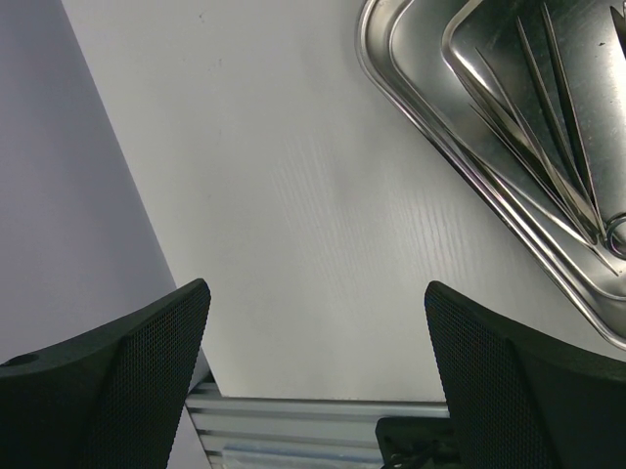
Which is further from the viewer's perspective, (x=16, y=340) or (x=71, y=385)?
(x=16, y=340)

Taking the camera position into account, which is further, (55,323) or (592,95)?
(55,323)

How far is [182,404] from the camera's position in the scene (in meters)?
0.123

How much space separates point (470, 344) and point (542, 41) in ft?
0.584

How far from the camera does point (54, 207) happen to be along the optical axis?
1.019 ft

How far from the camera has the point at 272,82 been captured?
0.258 meters

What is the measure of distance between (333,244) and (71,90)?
26.0 centimetres

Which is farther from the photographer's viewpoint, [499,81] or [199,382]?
[199,382]

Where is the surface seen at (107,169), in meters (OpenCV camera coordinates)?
(-0.188, -0.060, 0.335)

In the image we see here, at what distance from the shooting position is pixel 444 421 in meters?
0.304

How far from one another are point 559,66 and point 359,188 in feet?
0.429

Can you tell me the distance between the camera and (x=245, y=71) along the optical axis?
0.860 ft

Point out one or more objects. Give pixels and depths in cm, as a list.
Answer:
- tray (469, 147): 22.9 cm

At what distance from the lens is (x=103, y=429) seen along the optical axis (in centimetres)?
7.8

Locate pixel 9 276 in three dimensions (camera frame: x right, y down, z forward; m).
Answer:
(-0.227, 0.028, 0.275)

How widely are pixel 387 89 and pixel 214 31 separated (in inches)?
5.58

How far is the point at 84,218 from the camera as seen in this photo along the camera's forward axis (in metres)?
0.333

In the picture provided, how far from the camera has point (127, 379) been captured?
8.8 centimetres
